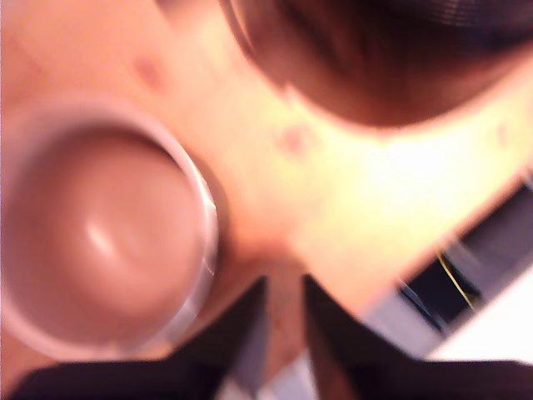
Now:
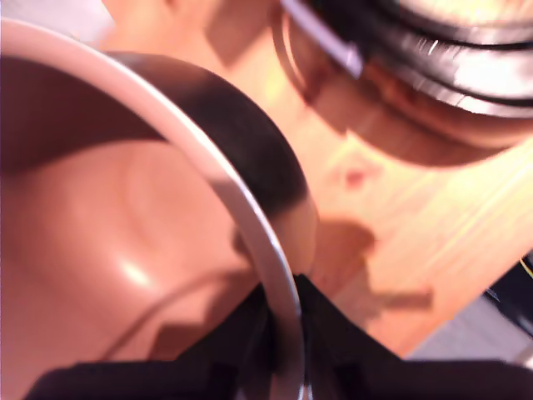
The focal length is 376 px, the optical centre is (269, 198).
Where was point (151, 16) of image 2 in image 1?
out of view
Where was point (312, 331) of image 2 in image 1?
on the gripper
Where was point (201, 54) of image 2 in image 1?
out of view
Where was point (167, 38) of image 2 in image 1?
out of view
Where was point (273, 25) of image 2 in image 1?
out of view
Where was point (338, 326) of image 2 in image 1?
on the gripper
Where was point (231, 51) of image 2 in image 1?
out of view
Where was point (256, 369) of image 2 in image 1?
on the gripper
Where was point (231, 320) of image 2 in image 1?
on the gripper
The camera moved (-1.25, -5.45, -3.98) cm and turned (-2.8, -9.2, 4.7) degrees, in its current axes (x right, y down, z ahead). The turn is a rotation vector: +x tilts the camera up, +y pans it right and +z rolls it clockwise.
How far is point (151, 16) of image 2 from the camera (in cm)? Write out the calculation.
Same point in image 1: out of view, so can't triangulate
Depth by eye ≈ 38.4 cm
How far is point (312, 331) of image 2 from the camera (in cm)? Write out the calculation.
Same point in image 1: it moves with the camera, so can't triangulate
Depth by eye ≈ 9.3 cm
